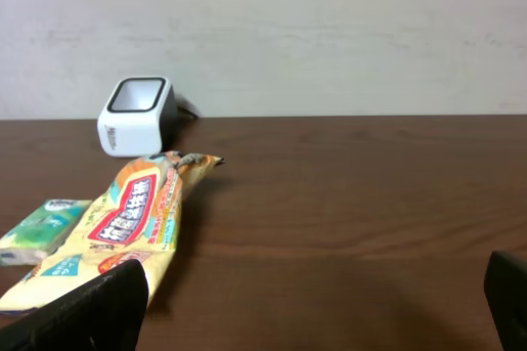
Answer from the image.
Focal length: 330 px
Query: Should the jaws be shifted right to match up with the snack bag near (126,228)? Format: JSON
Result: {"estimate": false}
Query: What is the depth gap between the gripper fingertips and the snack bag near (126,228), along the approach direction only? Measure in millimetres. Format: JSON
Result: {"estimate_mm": 181}
